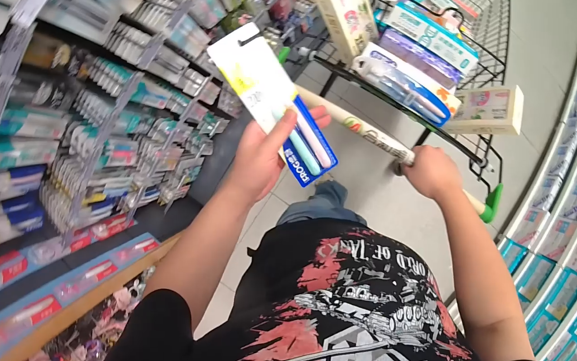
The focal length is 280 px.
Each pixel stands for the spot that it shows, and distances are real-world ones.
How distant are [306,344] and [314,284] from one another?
0.116 meters

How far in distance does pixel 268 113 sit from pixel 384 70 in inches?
11.90

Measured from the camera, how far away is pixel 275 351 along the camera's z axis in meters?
0.187

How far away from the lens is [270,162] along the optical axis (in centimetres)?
34.6

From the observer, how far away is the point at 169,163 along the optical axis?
932mm

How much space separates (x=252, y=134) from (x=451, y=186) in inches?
12.36

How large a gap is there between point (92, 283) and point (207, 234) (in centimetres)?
44.8

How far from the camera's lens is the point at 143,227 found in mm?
877

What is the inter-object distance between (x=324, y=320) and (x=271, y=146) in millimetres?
208

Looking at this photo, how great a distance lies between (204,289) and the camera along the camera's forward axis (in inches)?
13.62

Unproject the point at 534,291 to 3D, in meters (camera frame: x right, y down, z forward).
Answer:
(1.080, 0.461, 0.791)

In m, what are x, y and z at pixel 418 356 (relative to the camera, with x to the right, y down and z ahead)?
(0.121, 0.163, 0.202)

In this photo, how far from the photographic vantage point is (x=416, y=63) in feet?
1.741

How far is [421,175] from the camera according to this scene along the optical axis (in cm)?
43.2

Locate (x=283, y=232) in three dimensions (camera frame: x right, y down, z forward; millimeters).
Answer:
(-10, 111, 587)

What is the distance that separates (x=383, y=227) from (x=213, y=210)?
1139 millimetres

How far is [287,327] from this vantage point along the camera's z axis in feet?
0.695

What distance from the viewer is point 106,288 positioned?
0.655 meters
